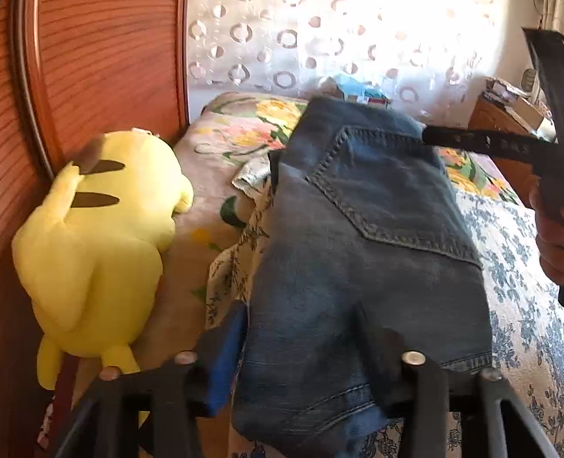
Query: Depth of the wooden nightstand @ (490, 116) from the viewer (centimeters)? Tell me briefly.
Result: Around 148.6 cm.
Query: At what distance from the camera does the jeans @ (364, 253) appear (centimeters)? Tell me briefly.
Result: 13.0 cm, roughly.
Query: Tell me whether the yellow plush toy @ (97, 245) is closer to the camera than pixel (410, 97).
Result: Yes
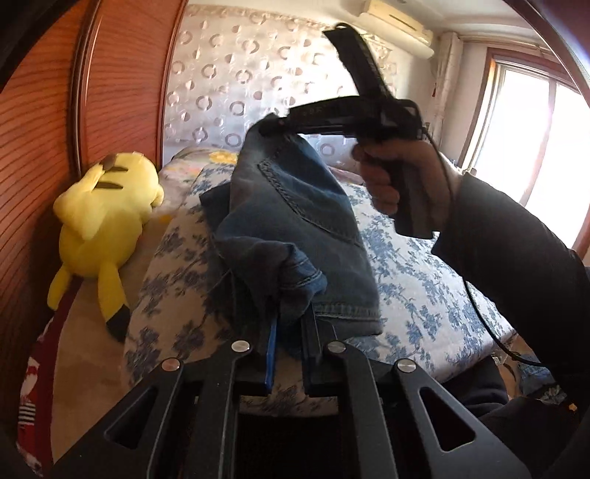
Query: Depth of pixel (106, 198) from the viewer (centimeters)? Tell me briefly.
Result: Around 39.4 cm.
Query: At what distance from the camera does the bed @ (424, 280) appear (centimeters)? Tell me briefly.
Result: 29.6 cm, roughly.
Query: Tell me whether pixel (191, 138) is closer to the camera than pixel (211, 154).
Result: No
